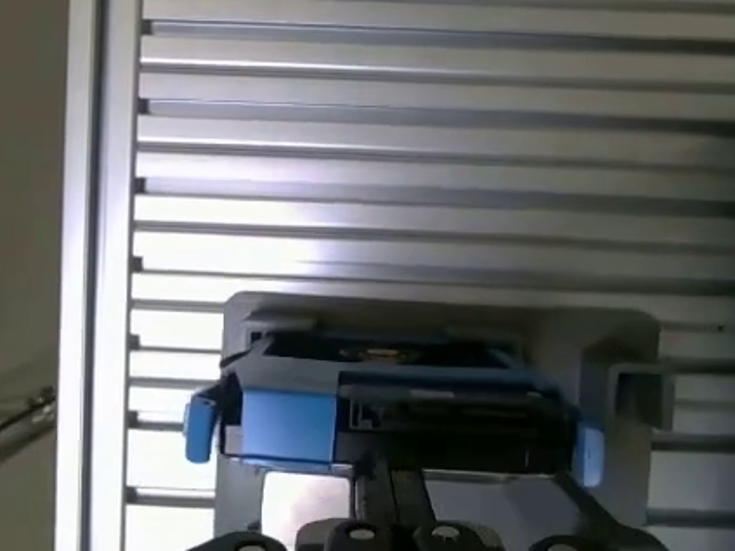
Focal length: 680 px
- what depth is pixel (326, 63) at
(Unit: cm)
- 34.0 centimetres
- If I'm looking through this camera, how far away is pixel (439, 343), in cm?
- 30.3 centimetres
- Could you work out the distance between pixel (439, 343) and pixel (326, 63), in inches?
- 6.0 inches
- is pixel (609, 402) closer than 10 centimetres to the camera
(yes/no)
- No
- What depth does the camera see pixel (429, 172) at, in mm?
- 343 millimetres
